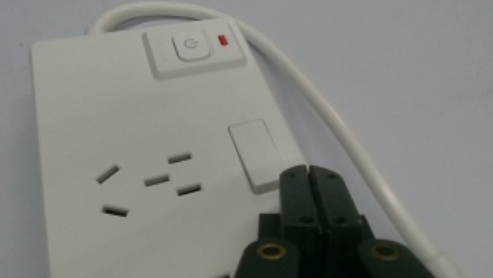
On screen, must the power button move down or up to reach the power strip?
Down.
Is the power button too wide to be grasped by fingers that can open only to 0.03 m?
No.
